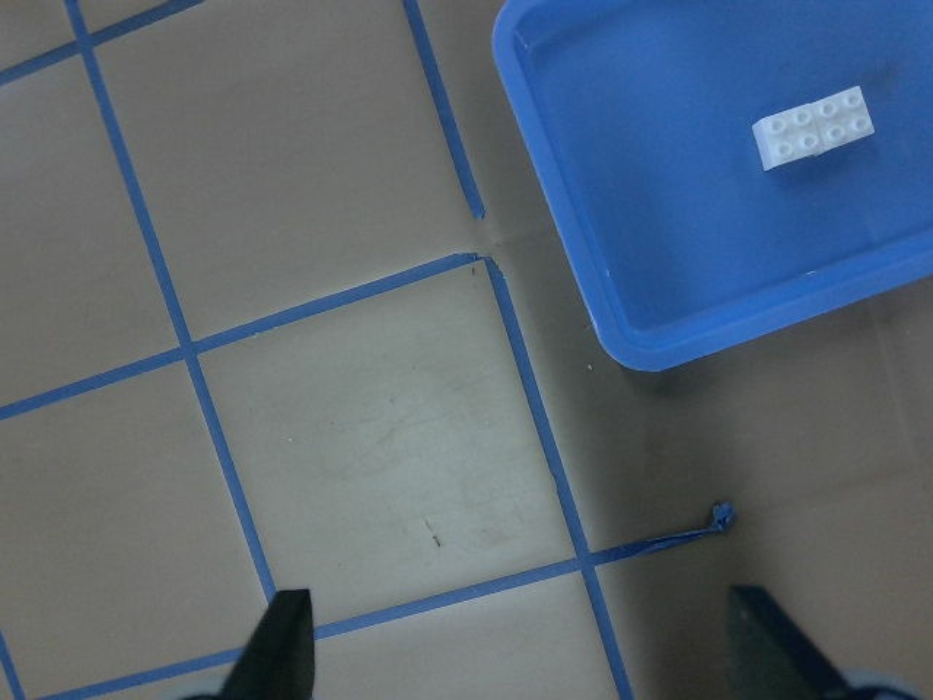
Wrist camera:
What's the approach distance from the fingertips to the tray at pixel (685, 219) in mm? 326 millimeters.
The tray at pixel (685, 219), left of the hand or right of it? Right.
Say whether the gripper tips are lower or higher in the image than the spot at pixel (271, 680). Higher.
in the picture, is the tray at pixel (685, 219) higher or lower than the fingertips Higher.
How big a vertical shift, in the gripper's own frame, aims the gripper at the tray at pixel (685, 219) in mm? Up: 114 millimeters.
